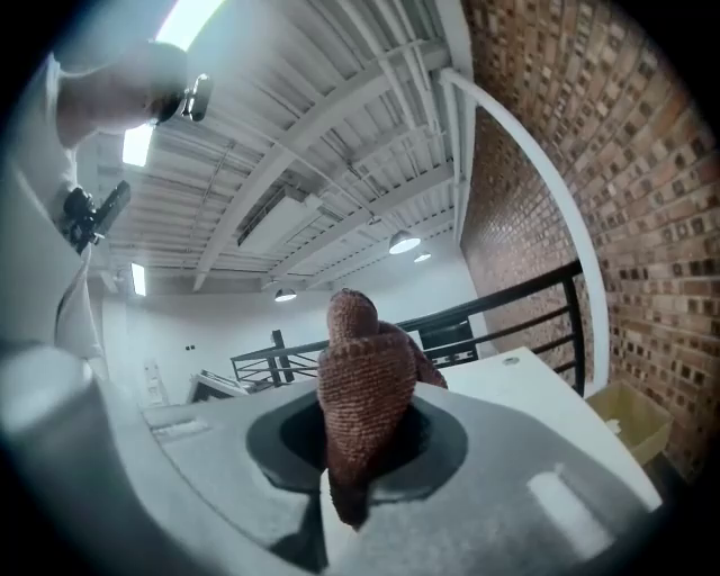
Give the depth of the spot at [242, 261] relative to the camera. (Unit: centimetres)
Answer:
Around 341.6 centimetres.
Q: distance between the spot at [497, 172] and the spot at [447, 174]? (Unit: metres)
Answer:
Somewhere around 1.305 metres.
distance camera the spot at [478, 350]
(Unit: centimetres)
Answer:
About 518.2 centimetres from the camera.
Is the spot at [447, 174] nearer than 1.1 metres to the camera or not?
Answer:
No
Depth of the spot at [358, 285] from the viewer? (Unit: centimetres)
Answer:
It's roughly 681.0 centimetres from the lens.
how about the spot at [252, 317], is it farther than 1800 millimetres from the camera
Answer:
Yes
